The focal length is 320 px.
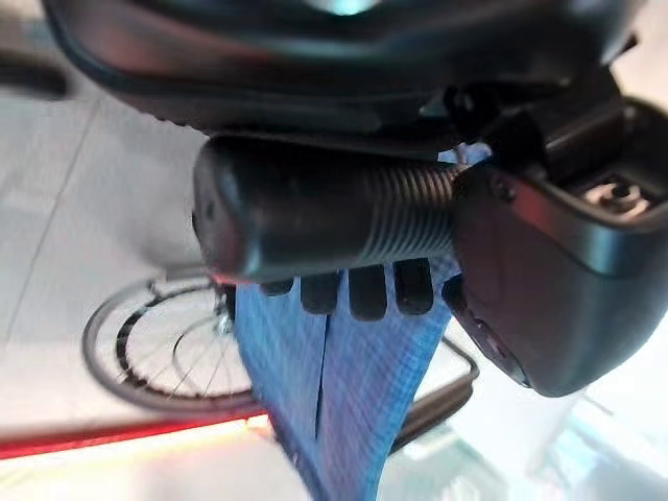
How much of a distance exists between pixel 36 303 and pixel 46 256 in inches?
4.31

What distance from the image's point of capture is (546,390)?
0.243 ft

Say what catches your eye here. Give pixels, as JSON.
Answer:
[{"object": "ribbed grip", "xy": [312, 220]}]

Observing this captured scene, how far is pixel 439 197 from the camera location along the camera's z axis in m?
0.08

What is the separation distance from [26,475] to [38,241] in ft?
2.04

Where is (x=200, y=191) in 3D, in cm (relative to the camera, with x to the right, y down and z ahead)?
(-3.2, -1.5, 6.9)

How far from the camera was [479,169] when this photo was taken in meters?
0.06

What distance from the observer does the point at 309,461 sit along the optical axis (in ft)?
0.90

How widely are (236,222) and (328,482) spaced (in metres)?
0.26

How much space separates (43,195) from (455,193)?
797 mm

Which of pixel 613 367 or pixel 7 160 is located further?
pixel 7 160

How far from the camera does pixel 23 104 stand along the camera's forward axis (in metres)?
0.52

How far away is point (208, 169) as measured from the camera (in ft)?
0.21

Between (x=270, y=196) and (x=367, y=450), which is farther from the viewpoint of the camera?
(x=367, y=450)

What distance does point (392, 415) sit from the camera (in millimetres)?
182

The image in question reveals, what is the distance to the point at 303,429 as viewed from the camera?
280 mm

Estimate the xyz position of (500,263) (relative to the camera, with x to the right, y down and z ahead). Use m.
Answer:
(0.033, 0.001, 0.068)

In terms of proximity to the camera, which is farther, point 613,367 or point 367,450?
point 367,450
